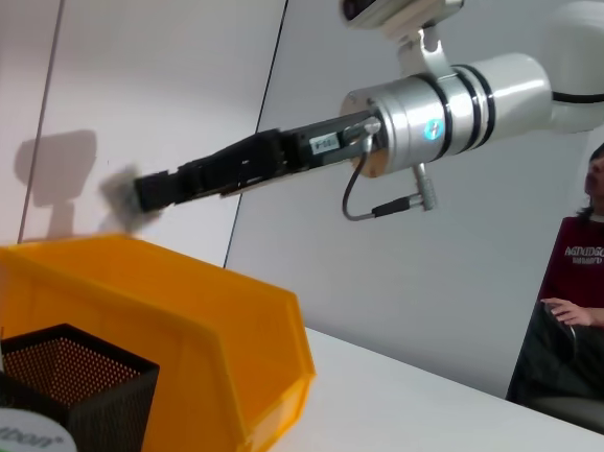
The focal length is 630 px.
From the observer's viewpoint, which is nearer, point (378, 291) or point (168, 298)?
point (168, 298)

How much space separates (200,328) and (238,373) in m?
0.138

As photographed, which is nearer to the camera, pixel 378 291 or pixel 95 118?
pixel 95 118

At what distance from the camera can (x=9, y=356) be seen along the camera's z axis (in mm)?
342

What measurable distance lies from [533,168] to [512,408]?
0.276 metres

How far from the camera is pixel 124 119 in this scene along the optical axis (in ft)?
1.908

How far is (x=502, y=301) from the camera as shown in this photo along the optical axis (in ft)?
2.555

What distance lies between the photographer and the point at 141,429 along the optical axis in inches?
13.78

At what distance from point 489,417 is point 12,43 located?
22.58 inches

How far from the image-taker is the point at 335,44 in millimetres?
809

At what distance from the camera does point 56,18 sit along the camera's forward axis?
0.474 meters

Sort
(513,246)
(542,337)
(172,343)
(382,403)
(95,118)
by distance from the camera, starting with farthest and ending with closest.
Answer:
(542,337)
(513,246)
(382,403)
(95,118)
(172,343)

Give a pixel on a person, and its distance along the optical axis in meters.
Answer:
(585, 287), 2.062 meters

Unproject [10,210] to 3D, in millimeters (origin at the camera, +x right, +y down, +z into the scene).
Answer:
(-223, -12, 486)

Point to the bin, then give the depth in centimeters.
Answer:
(168,318), 40.4 centimeters

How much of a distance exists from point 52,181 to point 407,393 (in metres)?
0.424

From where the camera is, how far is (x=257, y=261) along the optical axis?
873mm

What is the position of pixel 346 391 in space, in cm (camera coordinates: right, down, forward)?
(4.5, 17.1, 65.6)

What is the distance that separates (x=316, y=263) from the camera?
84.7 centimetres
